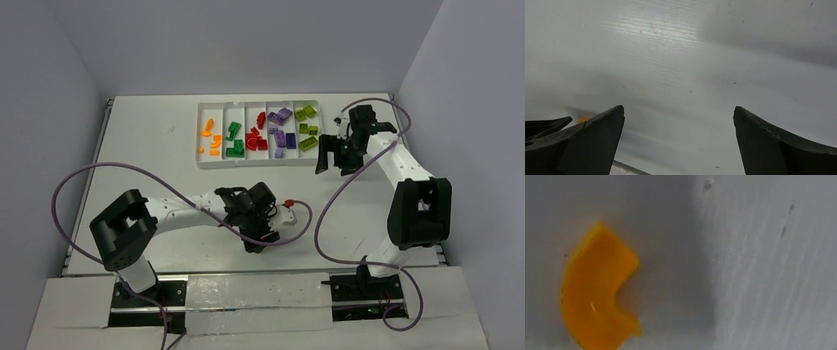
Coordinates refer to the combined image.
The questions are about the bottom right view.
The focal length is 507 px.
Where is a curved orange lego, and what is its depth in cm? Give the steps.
Location: (599, 292)
Edge pixels: (569, 260), (640, 332)
Apparent size = √((640 − 569)² + (332 − 260)²) = 101 px
Real size ≈ 3.3 cm
Depth = focal length × real size / apparent size = 507 × 3.3 / 101 = 16.6 cm
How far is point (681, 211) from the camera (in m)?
0.149
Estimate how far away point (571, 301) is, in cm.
15.2
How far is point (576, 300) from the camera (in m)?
0.152
